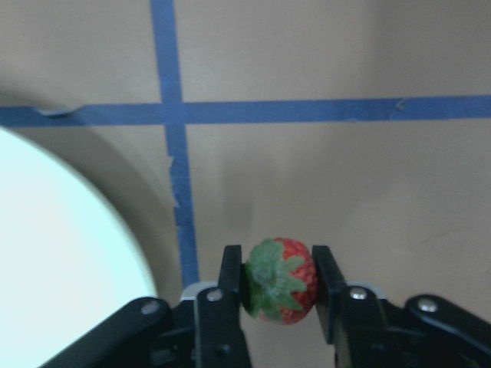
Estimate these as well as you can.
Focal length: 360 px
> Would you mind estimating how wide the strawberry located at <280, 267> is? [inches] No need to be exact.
About 1 in.
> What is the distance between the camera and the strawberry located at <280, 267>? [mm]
127 mm, roughly.
